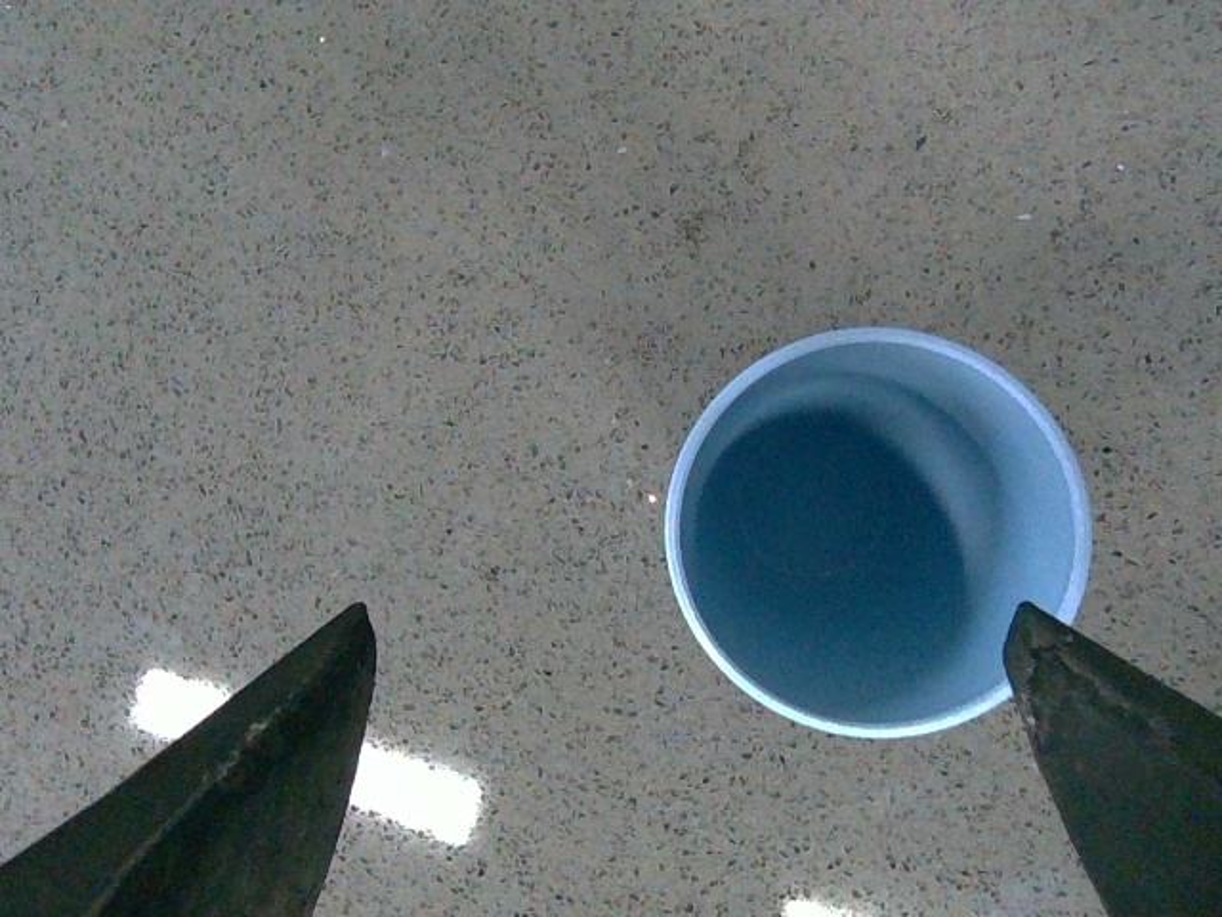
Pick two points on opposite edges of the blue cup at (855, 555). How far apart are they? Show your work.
Real span ~ 7.6 cm
Opposite edges: (744, 691), (1005, 373)
Span in the image = sqrt((1005 - 744)**2 + (691 - 373)**2) = 411 px
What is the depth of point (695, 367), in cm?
24.7
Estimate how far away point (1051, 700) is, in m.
0.09
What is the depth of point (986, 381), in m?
0.14
